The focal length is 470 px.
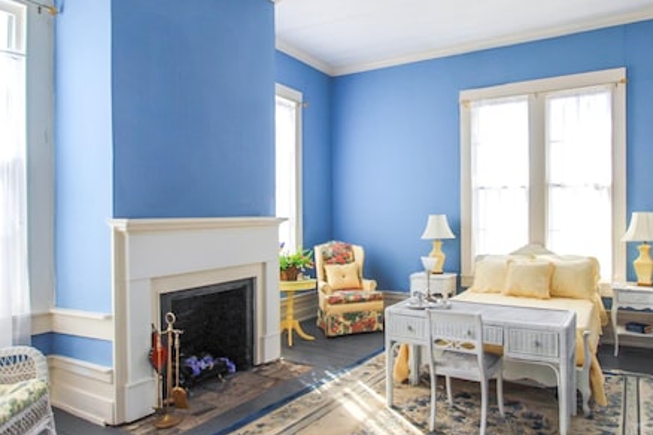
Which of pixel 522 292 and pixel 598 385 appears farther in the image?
pixel 522 292

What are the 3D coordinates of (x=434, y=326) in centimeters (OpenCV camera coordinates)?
(69, 69, 289)

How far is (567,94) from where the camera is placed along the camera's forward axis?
5.02 metres

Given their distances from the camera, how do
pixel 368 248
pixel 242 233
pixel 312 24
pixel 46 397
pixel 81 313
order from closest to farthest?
pixel 46 397
pixel 81 313
pixel 242 233
pixel 312 24
pixel 368 248

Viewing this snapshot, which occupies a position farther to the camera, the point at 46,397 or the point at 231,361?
the point at 231,361

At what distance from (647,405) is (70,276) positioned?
4215 millimetres

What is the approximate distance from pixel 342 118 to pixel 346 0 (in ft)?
7.08

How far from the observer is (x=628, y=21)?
4.68 metres

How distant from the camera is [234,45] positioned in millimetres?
4125

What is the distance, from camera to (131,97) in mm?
3330

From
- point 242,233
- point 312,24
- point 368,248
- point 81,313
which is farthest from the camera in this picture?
point 368,248

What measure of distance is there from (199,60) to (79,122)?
0.99 meters

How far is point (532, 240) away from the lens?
5.19 m

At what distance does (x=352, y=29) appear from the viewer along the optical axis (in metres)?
5.28

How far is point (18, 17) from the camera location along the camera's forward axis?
138 inches

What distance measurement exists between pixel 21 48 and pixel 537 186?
194 inches

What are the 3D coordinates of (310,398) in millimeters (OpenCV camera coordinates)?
(-110, 1361, 3511)

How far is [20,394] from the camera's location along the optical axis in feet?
8.60

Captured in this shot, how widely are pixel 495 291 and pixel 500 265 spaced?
0.91 ft

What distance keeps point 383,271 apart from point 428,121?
2.09 metres

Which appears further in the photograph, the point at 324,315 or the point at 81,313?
the point at 324,315

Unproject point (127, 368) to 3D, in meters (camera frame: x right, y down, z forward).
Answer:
(-1.32, 1.01, 3.25)

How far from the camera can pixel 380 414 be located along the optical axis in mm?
3170
